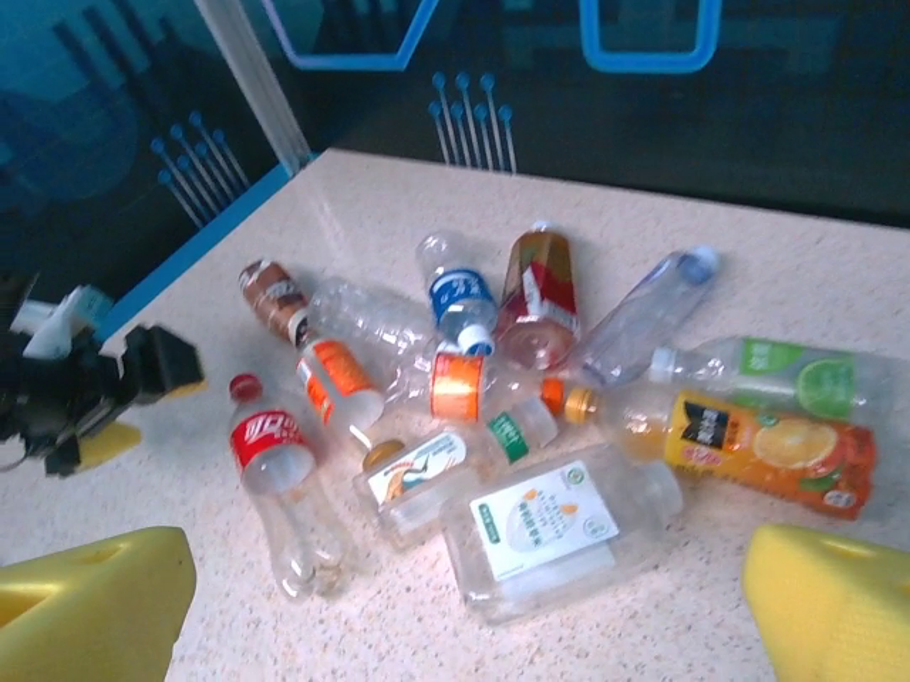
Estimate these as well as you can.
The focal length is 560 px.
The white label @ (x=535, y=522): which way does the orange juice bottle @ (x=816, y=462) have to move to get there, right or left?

left

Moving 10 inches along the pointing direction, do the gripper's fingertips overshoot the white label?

Yes

